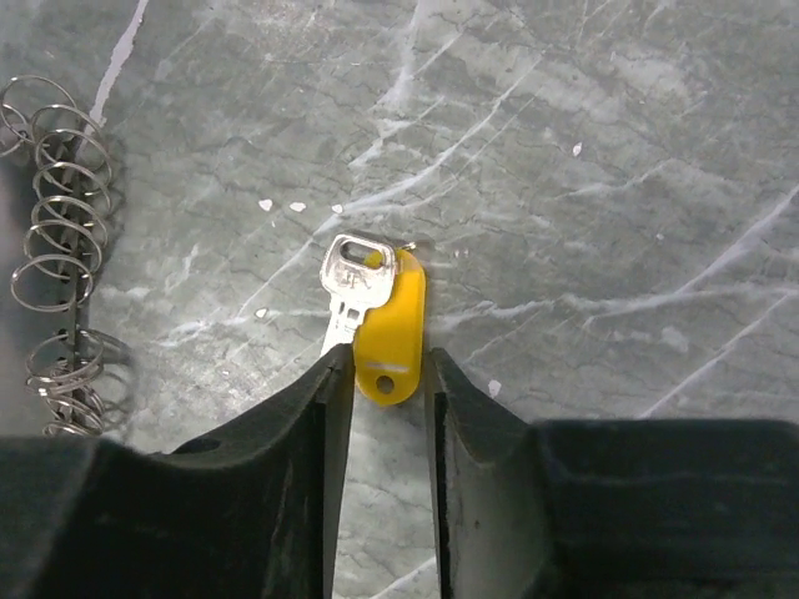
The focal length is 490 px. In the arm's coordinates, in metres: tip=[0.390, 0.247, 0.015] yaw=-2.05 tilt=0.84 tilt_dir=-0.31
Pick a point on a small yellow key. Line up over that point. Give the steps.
Small yellow key: at (390, 340)
Spot straight below the gripper: (398, 351)
Gap right in the image ≈ -0.002 m
Gap up in the image ≈ 0.004 m
Image right, in the arm's axes = (cos(yaw), sin(yaw)) = (cos(-2.05), sin(-2.05)) = (-0.461, -0.887)
Image up, in the arm's axes = (-sin(yaw), cos(yaw)) = (0.887, -0.461)
Move = gap right × image right + gap up × image up = -0.002 × (-0.461, -0.887) + 0.004 × (0.887, -0.461) = (0.004, 0.000) m
Goal = tip + move = (0.390, 0.247) + (0.004, 0.000) = (0.394, 0.247) m
Distance to move = √(0.004² + 0.000²) = 0.004 m
Lined up before moving (within 0.02 m)? 0.004 < 0.02, so yes
